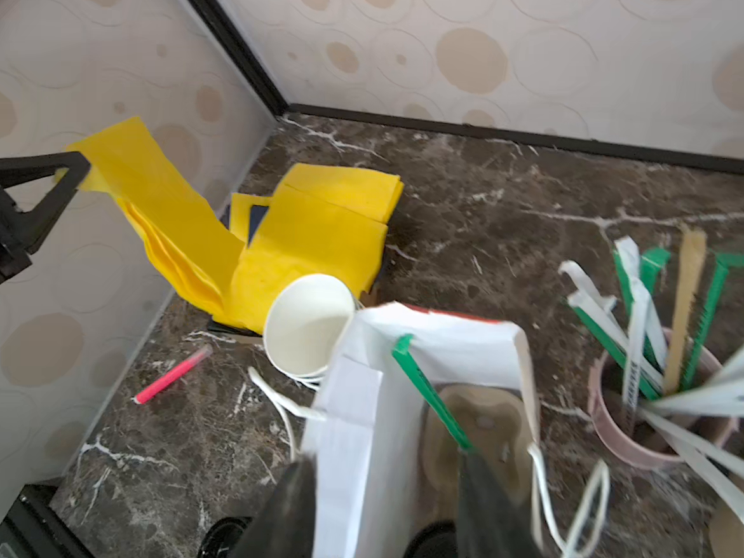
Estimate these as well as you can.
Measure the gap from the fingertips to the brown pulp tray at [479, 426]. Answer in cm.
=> 40 cm.
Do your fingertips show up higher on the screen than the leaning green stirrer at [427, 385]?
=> No.
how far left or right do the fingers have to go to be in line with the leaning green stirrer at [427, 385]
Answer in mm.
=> 34 mm to the right.
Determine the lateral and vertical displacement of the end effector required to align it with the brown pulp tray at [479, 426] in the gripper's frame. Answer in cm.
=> 10 cm to the right / 28 cm down.
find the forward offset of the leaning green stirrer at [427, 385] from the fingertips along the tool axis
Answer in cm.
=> 21 cm.
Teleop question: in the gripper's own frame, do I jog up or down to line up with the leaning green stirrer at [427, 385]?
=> Down.
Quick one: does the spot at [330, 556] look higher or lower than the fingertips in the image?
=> Lower.
